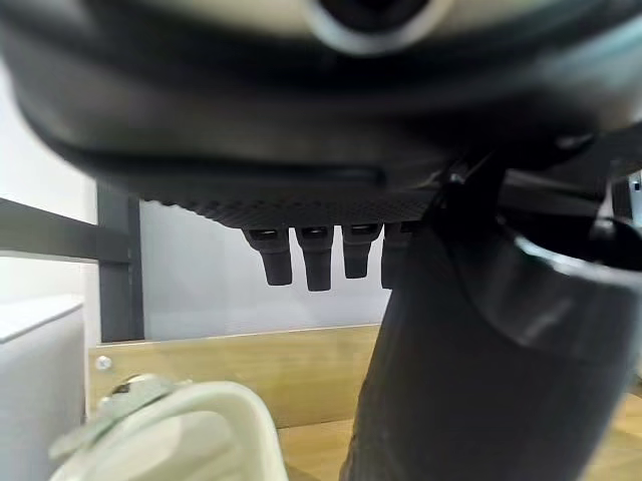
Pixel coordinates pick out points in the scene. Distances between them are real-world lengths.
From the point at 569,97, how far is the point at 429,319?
0.152 ft

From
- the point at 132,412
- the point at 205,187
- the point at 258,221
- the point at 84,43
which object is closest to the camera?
the point at 84,43

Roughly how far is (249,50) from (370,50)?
0.02 meters

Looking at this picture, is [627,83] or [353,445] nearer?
[627,83]

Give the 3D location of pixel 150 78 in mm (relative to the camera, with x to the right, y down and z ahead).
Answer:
(-26, -25, 43)

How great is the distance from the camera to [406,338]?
69 mm

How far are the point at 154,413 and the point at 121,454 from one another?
1.9 centimetres

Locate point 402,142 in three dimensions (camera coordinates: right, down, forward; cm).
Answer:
(1.2, -1.9, 5.3)

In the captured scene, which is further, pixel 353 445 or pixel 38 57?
pixel 353 445

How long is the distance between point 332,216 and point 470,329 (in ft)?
0.15

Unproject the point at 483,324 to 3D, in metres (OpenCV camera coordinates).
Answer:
(0.030, 0.014, 0.062)

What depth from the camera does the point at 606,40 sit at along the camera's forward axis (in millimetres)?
41

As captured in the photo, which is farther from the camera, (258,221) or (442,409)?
(258,221)

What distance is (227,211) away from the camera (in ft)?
0.25

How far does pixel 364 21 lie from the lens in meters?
0.04

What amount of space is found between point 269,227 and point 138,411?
0.12m

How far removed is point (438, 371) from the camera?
0.07 meters

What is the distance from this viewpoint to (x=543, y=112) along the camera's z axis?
48mm

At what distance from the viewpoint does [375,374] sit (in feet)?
0.24

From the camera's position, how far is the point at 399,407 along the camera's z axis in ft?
0.22

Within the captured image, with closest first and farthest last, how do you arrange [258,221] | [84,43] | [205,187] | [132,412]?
[84,43], [205,187], [258,221], [132,412]

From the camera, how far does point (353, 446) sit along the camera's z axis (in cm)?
7.8

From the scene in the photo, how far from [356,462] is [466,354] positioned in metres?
0.04
